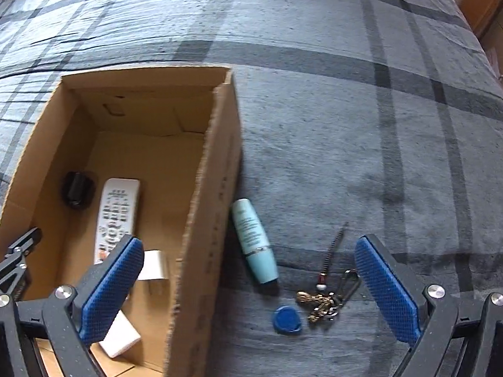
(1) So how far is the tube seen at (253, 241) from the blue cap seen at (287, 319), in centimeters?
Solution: 8.9
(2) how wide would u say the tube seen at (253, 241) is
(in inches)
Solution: 1.1
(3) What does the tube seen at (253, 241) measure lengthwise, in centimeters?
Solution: 9.0
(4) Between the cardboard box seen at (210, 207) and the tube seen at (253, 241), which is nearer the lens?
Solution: cardboard box
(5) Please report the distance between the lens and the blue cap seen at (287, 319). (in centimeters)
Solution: 22.0
